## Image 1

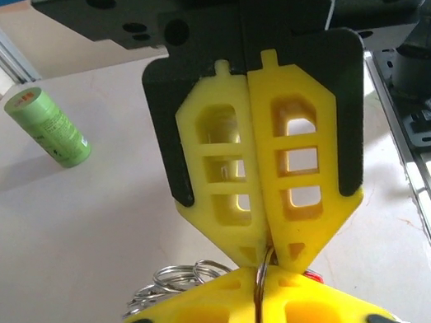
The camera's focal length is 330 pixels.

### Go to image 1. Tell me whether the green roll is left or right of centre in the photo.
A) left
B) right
A) left

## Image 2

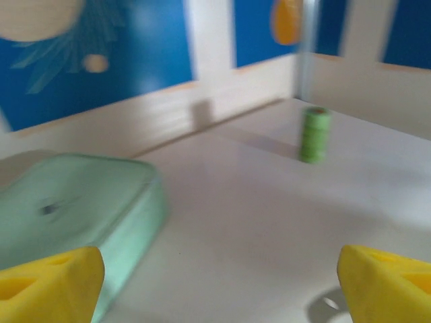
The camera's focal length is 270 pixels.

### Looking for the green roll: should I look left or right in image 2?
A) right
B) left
A) right

